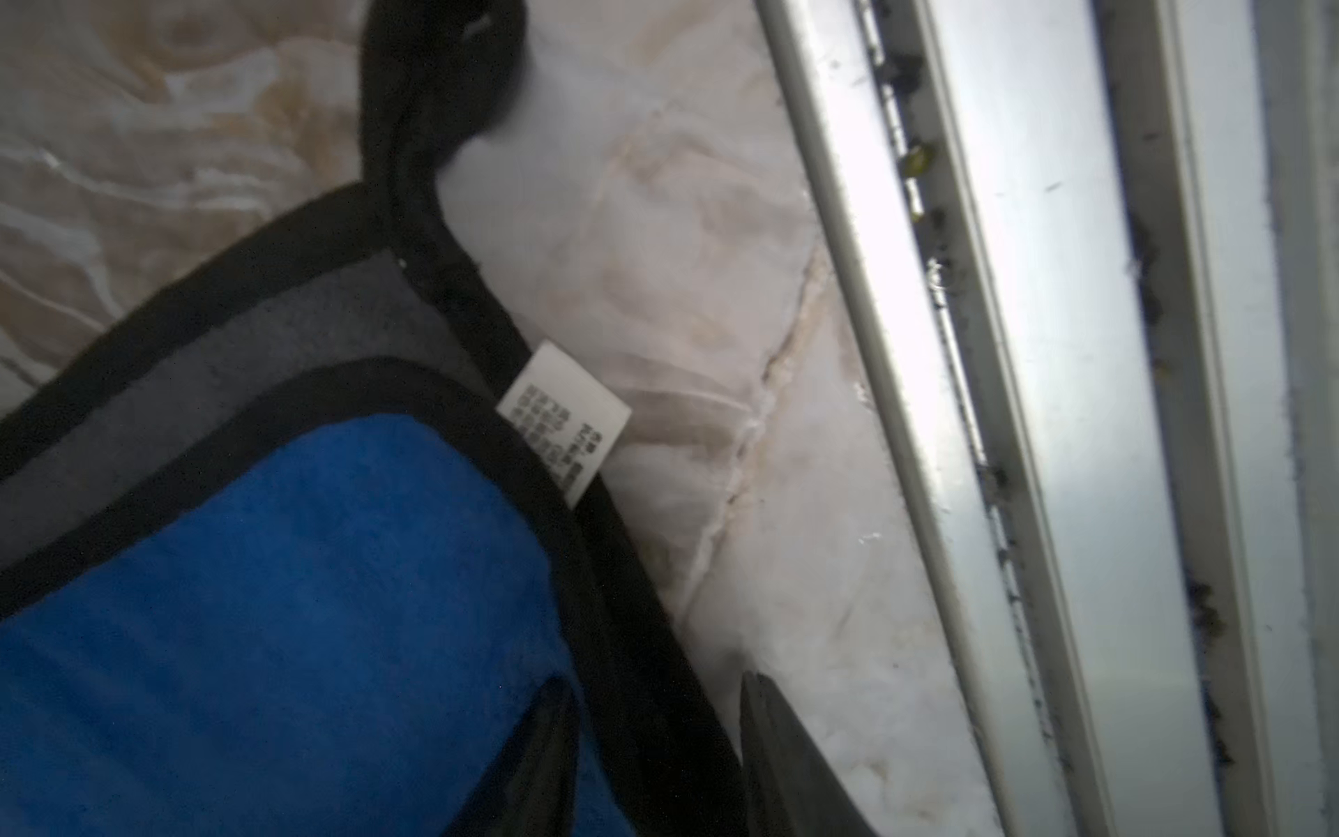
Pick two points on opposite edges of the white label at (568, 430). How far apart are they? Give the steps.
True span ≈ 2.2 cm
Opposite edges: (513, 383), (604, 460)
Span in pixels = √((604 - 513)² + (460 - 383)²) = 119 px
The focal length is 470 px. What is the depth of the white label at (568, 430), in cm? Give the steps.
Depth = focal length × true span / span in pixels = 470 × 2.2 / 119 = 8.7 cm
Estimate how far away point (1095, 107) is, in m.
0.070
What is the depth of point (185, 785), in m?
0.099
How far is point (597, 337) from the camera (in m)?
0.085
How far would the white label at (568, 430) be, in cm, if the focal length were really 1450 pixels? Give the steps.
Depth = focal length × true span / span in pixels = 1450 × 2.2 / 119 = 26.8 cm
